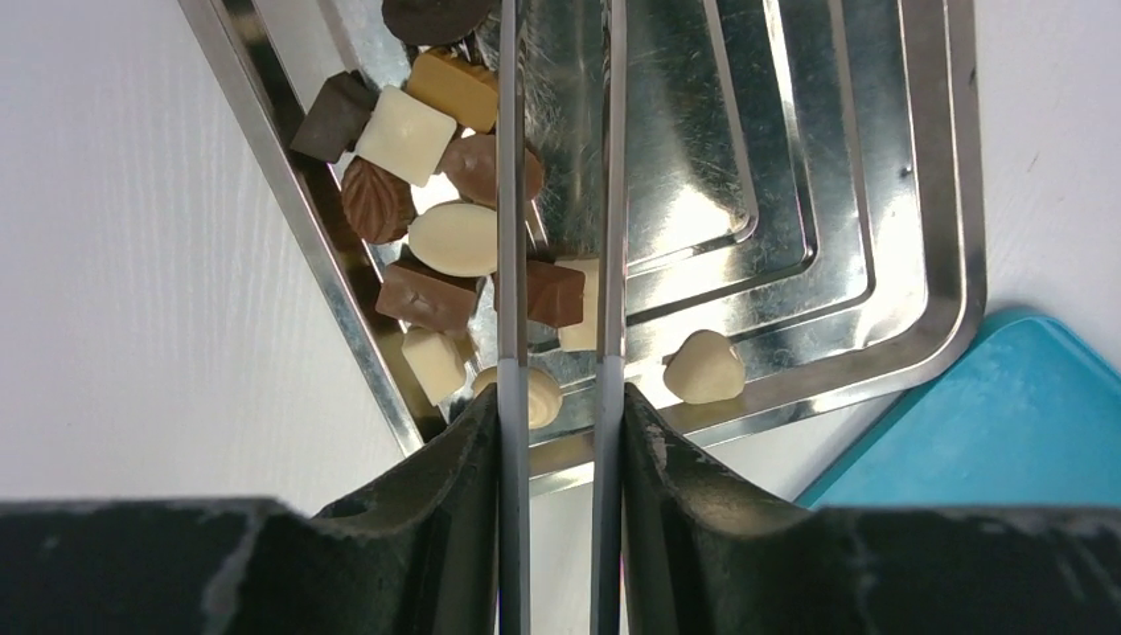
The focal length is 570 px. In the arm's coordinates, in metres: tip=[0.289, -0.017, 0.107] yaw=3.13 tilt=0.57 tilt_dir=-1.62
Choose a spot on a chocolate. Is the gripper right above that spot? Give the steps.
Chocolate: pixel (380, 208)
Where the gripper would land: (559, 313)
Error right in the image ≈ -0.064 m
Error up in the image ≈ 0.038 m
Image right, in the arm's axes = (cos(yaw), sin(yaw)) = (cos(3.13), sin(3.13)) = (-1.000, 0.012)
Image up, in the arm's axes = (-sin(yaw), cos(yaw)) = (-0.012, -1.000)
Move = error right * image right + error up * image up = -0.064 * (-1.000, 0.012) + 0.038 * (-0.012, -1.000) = (0.064, -0.039) m
Goal = tip + move = (0.289, -0.017) + (0.064, -0.039) = (0.353, -0.056) m
Length of the move = sqrt(0.064^2 + (-0.039)^2) = 0.075 m
Lined up (within 0.02 m)? 0.075 >= 0.02, so no
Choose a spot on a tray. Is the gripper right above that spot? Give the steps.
Tray: pixel (807, 228)
Where the gripper would land: (559, 313)
Error right in the image ≈ 0.103 m
Error up in the image ≈ 0.026 m
Image right, in the arm's axes = (cos(yaw), sin(yaw)) = (cos(3.13), sin(3.13)) = (-1.000, 0.012)
Image up, in the arm's axes = (-sin(yaw), cos(yaw)) = (-0.012, -1.000)
Move = error right * image right + error up * image up = 0.103 * (-1.000, 0.012) + 0.026 * (-0.012, -1.000) = (-0.103, -0.025) m
Goal = tip + move = (0.289, -0.017) + (-0.103, -0.025) = (0.186, -0.042) m
Length of the move = sqrt((-0.103)^2 + (-0.025)^2) = 0.106 m
Lined up (within 0.02 m)? 0.106 >= 0.02, so no
